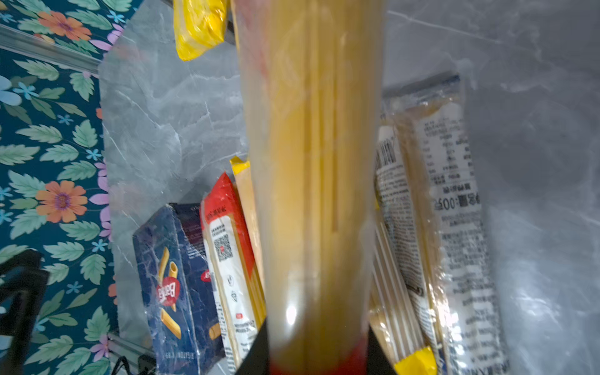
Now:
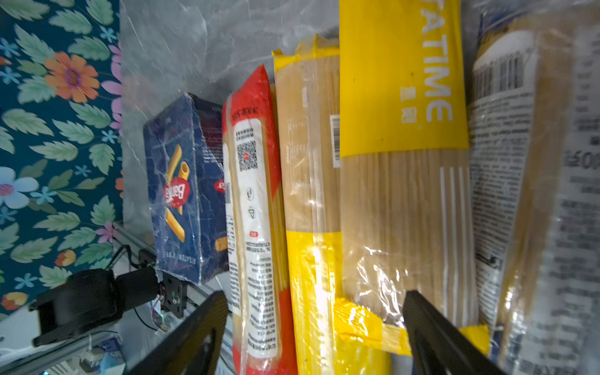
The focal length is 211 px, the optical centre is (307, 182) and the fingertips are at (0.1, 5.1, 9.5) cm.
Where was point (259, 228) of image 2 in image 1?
[243, 309]
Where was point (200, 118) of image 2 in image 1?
[181, 222]
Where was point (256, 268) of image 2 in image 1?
[246, 347]
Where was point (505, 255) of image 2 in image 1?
[423, 284]
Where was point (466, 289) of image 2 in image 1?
[404, 319]
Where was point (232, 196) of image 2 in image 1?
[216, 284]
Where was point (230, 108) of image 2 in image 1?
[204, 211]
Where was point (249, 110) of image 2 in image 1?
[219, 210]
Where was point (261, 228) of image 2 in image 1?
[244, 309]
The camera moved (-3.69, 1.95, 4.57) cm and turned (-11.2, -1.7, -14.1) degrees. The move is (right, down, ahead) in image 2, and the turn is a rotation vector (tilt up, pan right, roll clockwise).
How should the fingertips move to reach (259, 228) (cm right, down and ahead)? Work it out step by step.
Match in image 1: (243, 309)
Lens distortion: small
With the camera's turn undone = (243, 309) rotated by (11.2, 1.7, 14.1) degrees = (233, 241)
Disparity in x = 233 - 259 = -26 px
Pixels from centre = 233 - 307 = -74 px
Depth = (focal length × move right - pixels from centre × move ahead) / disparity = (211 × (-3.69) - (-74) × 4.57) / (-26) = (-778.59 - (-338.18)) / (-26) = -440.41 / (-26) = 16.9 cm
Right of the camera ≈ -3.9 cm
Down from the camera ≈ 3.4 cm
Offset = (right, down, depth) - fingertips = (-3.9, 3.4, 16.9) - (0.1, 5.1, 9.5) = (-4.0, -1.7, 7.4) cm
Between the fingers? no
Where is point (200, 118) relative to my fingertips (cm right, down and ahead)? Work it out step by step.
Match in image 1: (181, 222)
Lens distortion: small, but non-square pixels can throw off triangulation
Depth ≈ 23.2 cm
Right of the camera ≈ -12.0 cm
Down from the camera ≈ -6.6 cm
Offset = (right, down, depth) - fingertips = (-12.0, -6.6, 23.2) - (0.1, 5.1, 9.5) = (-12.1, -11.7, 13.7) cm
Between the fingers? no
